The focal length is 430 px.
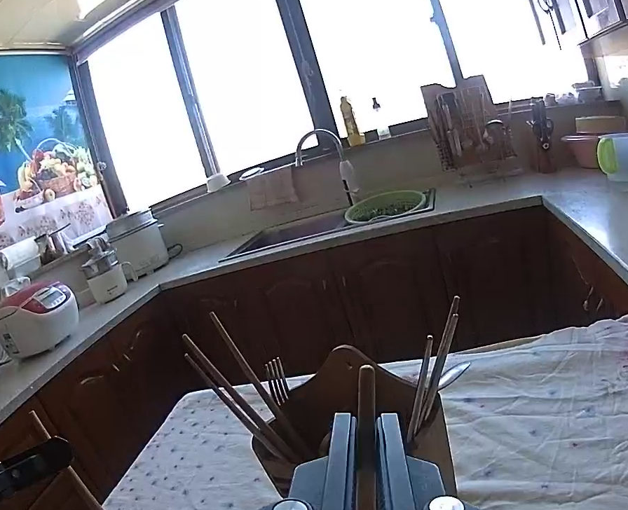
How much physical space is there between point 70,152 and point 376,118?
1.662m

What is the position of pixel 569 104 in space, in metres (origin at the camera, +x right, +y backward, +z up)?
(1.016, -1.476, 0.658)

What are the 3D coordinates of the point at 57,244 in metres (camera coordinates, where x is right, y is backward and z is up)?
(-1.214, -1.783, 0.087)

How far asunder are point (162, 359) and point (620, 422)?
1.528 meters

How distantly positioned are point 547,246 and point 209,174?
168.9 centimetres

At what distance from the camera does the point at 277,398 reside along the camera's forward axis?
0.364 metres

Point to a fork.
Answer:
[277, 380]

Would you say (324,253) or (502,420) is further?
(324,253)

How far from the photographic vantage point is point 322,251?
1.413m

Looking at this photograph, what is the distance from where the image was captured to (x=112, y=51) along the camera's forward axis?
7.144 feet

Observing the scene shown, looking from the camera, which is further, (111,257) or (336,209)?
(336,209)

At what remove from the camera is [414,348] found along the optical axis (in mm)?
1435

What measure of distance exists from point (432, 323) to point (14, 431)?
133.5 cm

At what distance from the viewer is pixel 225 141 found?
2.190 m

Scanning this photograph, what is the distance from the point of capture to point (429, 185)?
1751 mm

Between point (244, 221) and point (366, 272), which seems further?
point (244, 221)

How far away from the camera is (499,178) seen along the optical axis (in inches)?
60.71

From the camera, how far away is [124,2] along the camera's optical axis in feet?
6.586
